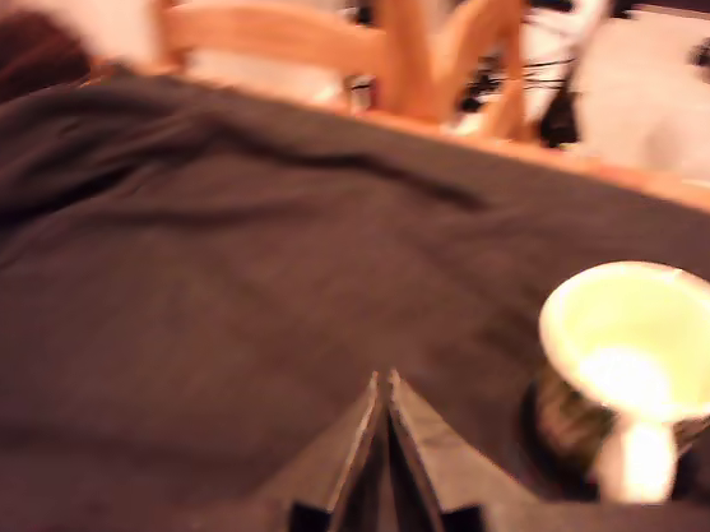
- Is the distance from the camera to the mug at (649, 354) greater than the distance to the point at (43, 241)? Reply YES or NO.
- NO
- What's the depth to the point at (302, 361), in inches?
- 13.3 in from the camera.
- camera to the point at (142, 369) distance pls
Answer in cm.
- Depth: 34.1 cm.
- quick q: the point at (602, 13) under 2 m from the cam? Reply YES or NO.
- YES
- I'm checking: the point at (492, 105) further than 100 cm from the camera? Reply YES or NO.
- NO
